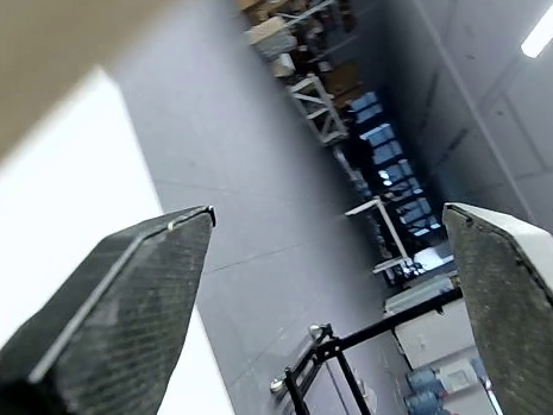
(1) Where along the depth axis is the surface at [123, 250], counting from the camera? No need to be exact.
Solution: 7 cm
(2) what depth is the surface at [114, 406] at
No need to be exact.
Solution: 7 cm
(3) Find the depth of the surface at [528, 325]. No need to be exact.
Solution: 6 cm
(4) From this vantage point, how far off is the surface at [519, 310]? No need to be exact.
Solution: 6 cm
(5) I want to know how far the surface at [510, 324] is from the camera. No need to be exact.
Solution: 6 cm
(6) distance from camera to the surface at [168, 370]? No need to be exact.
Solution: 8 cm
(7) Looking at this photo, what's the depth of the surface at [479, 247]? No need to be exact.
Solution: 7 cm
